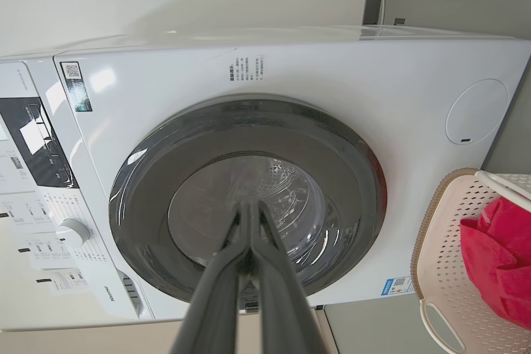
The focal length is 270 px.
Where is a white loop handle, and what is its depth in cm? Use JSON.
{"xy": [521, 197], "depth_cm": 30.5}
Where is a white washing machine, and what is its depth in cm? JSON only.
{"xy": [321, 120], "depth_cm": 35.0}
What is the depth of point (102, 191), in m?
0.43
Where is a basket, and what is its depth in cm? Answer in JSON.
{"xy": [490, 337], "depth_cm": 41.6}
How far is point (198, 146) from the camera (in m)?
0.36
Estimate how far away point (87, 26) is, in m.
0.66
